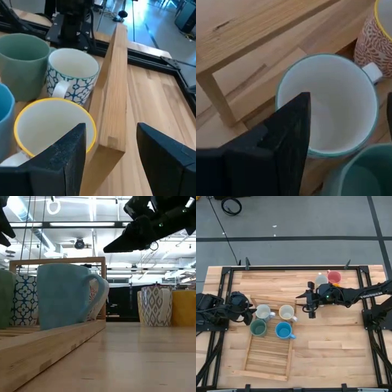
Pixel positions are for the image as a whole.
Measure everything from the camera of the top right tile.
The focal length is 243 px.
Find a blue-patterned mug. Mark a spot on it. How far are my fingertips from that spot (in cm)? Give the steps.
Where the fingertips would meet: pixel (353, 106), depth ~ 11.0 cm
Blue-patterned mug: pixel (325, 102), depth ~ 21.9 cm
Forward = object depth - fingertip depth = 21.9 - 11.0 = 10.9 cm
Right of the fingertips ~ -1.5 cm
Down from the fingertips ~ 1.6 cm
Total distance = sqrt(forward**2 + right**2 + down**2) = sqrt(10.9**2 + (-1.5)**2 + 1.6**2) = 11.1 cm
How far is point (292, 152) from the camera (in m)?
0.07
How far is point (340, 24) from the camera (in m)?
0.37
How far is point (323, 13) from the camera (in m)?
0.37
